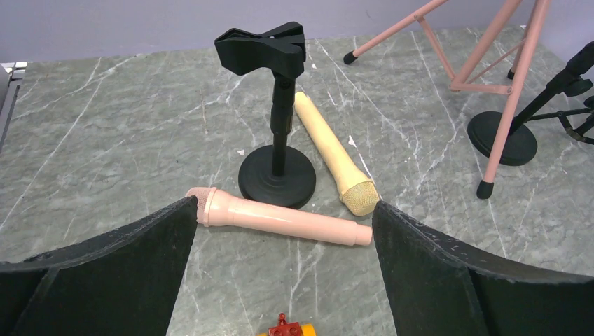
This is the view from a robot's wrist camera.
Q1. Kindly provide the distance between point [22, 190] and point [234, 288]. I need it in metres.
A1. Close to 0.307 metres.

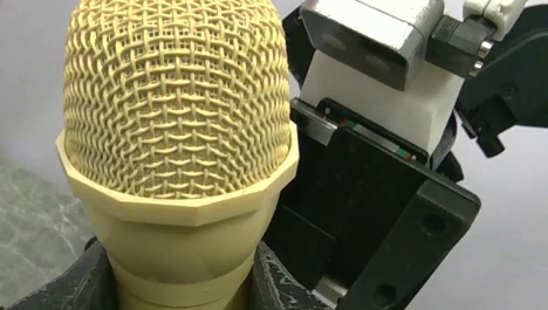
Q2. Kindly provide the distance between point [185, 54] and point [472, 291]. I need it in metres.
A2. Close to 0.620 metres.

